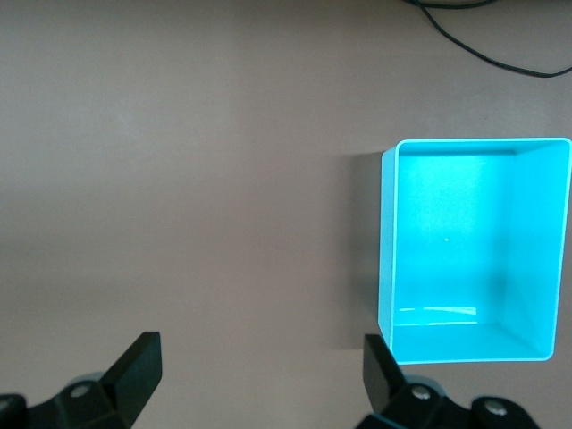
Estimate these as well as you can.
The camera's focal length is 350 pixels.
**Where along the depth axis is pixel (120, 142), counting from the camera, in inches?**
21.5 inches from the camera.

**Kindly provide the distance between pixel (38, 184) and pixel (401, 150). (in inches)**
About 22.7 inches apart.

**From the camera, how far is pixel (78, 298), in inches?**
Looks like 22.6 inches.

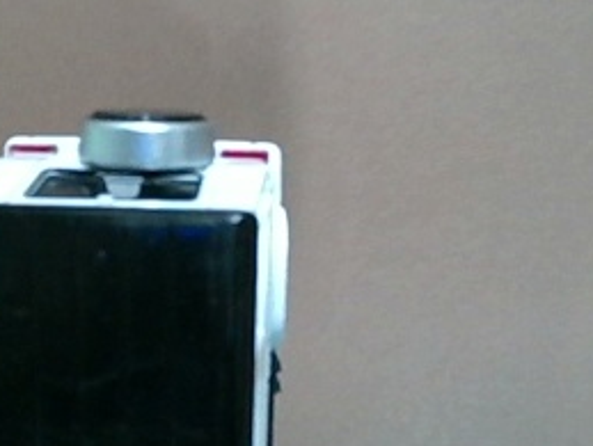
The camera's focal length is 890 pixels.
**Where along the depth axis is pixel (95, 325), counting from the camera, in inches?**
5.0 inches from the camera.

**Kindly provide the distance between pixel (58, 371) and pixel (220, 271). (in inches)**
About 1.1 inches apart.

**From the camera, how far is pixel (223, 181), in inches?**
Looks like 5.5 inches.

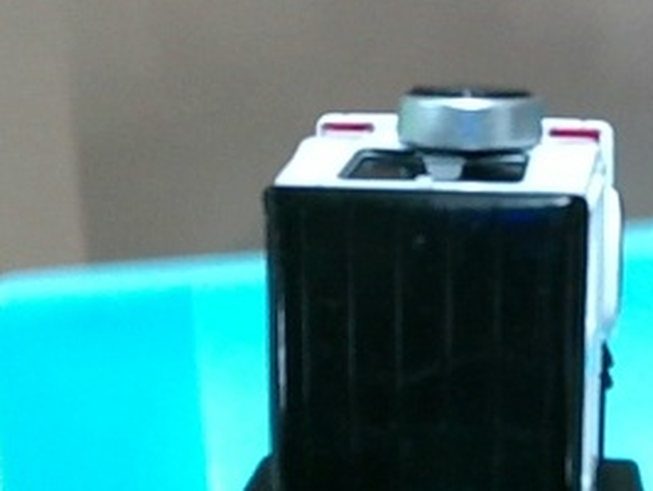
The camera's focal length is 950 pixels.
**Where along the depth axis is pixel (403, 340), counting from the camera, in inches?**
5.4 inches from the camera.

**Kindly provide the distance between pixel (155, 45) and pixel (403, 340). (in inches)**
About 9.6 inches apart.

**From the camera, how far is pixel (155, 45), in inches?**
Looks like 14.0 inches.

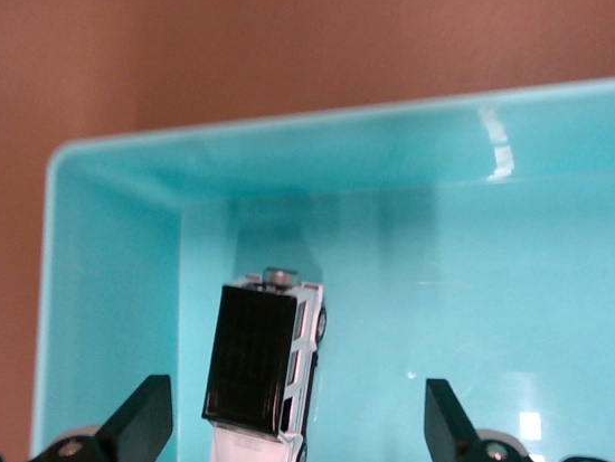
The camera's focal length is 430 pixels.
**Where along the depth axis is pixel (559, 435), counting from the camera, in inches?**
8.9 inches from the camera.

**Kindly provide the distance between pixel (170, 423) and pixel (196, 346). (in inches)**
About 5.0 inches apart.

**From the camera, how far is pixel (196, 346), in inches?**
Looks like 10.9 inches.

